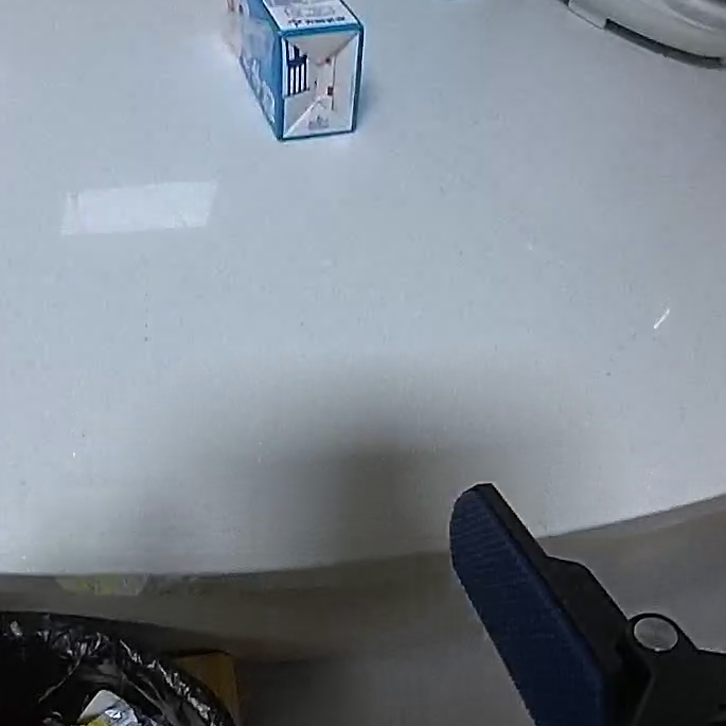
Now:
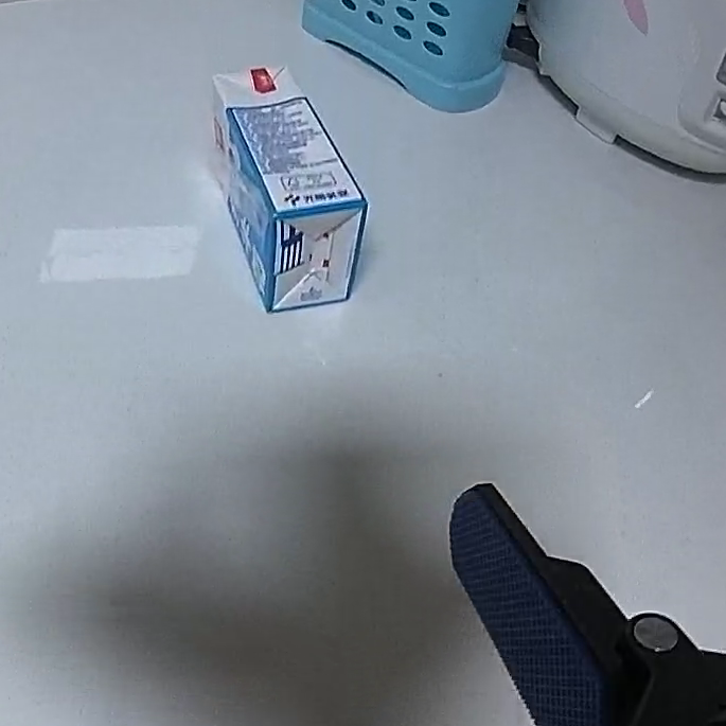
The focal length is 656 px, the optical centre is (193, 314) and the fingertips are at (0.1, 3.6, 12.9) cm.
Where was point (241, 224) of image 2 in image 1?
[251, 68]
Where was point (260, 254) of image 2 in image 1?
[268, 83]
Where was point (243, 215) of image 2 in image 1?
[253, 58]
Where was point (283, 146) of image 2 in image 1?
out of view
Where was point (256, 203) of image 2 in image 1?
[263, 35]
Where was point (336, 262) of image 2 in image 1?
[339, 90]
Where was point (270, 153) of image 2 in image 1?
out of view
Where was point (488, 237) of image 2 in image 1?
[485, 92]
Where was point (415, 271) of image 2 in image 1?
[417, 115]
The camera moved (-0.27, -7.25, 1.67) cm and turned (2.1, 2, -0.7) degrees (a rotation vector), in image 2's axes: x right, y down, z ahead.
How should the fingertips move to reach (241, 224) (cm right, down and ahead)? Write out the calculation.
In image 1: (251, 68)
Lens distortion: too large to triangulate
Depth ≈ 31.7 cm
Right of the camera = (x - centre x) × depth / focal length = (241 - 193) × 31.7 / 656 = 2.3 cm
Down from the camera = (y - centre y) × depth / focal length = (224 - 314) × 31.7 / 656 = -4.3 cm
Offset = (right, down, depth) - fingertips = (2.3, -4.3, 31.7) - (0.1, 3.6, 12.9) = (2.2, -7.9, 18.8) cm
If I closed now, would that point be between the fingertips? no
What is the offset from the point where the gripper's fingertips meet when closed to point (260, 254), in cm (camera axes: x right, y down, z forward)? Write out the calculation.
In image 1: (268, 83)
Lens distortion: too large to triangulate
Depth ≈ 28.7 cm
Right of the camera = (x - centre x) × depth / focal length = (260 - 193) × 28.7 / 656 = 2.9 cm
Down from the camera = (y - centre y) × depth / focal length = (254 - 314) × 28.7 / 656 = -2.6 cm
Offset = (right, down, depth) - fingertips = (2.9, -2.6, 28.7) - (0.1, 3.6, 12.9) = (2.8, -6.2, 15.8) cm
If I closed now, would that point be between the fingertips? no
